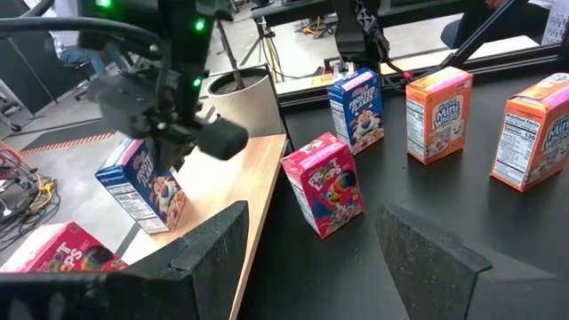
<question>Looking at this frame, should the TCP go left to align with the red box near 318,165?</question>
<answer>nope</answer>
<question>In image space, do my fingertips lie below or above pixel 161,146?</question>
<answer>below</answer>
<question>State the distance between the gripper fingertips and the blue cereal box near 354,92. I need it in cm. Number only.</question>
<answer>36.2</answer>
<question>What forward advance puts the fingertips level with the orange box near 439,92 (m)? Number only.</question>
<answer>0.280</answer>
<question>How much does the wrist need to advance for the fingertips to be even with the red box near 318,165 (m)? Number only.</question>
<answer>0.208</answer>
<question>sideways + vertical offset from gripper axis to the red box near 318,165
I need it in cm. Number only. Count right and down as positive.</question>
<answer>[2.5, 5.9]</answer>
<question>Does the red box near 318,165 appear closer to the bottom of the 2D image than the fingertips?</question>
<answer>nope</answer>
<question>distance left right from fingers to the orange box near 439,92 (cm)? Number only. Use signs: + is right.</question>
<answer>18.5</answer>
